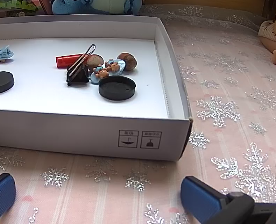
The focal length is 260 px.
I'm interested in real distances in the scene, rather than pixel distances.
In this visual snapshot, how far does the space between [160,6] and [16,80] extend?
0.289 meters

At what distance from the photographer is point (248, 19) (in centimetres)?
43.2

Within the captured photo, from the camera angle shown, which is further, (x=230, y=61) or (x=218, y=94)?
(x=230, y=61)

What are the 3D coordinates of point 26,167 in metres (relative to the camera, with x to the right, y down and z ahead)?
(-0.071, 0.036, 0.155)

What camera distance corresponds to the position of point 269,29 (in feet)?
1.224

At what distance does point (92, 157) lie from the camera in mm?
168

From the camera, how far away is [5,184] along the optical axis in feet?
0.381

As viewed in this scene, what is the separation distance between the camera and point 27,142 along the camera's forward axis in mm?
161

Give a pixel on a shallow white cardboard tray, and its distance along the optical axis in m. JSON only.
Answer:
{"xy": [33, 132], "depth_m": 0.155}

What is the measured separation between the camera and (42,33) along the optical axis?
0.336m

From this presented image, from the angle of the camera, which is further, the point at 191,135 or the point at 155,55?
the point at 155,55

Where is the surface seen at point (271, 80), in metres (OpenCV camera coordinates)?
(0.164, -0.038, 0.287)

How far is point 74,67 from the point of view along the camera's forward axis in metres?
0.246

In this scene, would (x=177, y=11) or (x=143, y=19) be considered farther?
(x=177, y=11)

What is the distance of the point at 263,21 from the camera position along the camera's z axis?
400 millimetres

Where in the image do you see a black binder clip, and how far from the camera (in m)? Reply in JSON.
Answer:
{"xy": [78, 74], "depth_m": 0.232}

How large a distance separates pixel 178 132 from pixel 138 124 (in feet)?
0.085

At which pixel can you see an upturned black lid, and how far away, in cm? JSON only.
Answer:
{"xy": [116, 89], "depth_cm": 23.2}

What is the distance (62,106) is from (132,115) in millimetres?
59

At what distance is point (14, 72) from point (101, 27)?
0.136 m
